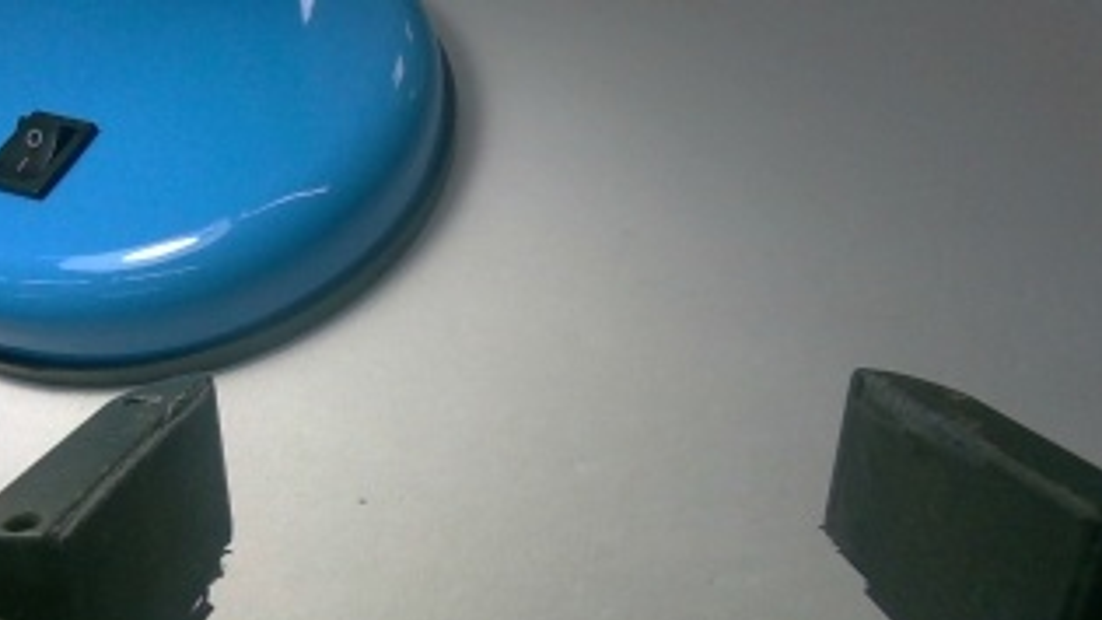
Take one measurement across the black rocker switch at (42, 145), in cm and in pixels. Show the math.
True size ~ 1.9 cm
Edges: (6, 191), (65, 117)
Apparent size = sqrt((65 - 6)**2 + (191 - 117)**2) = 95 px
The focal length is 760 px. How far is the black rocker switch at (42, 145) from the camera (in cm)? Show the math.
Distance from the camera = focal length * true size / apparent size = 760 * 1.9 / 95 = 15.2 cm
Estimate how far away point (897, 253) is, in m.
0.165
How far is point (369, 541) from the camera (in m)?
0.136
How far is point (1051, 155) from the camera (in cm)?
17.8
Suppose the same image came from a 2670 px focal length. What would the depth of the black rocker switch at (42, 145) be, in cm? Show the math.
Distance from the camera = focal length * true size / apparent size = 2670 * 1.9 / 95 = 53.4 cm
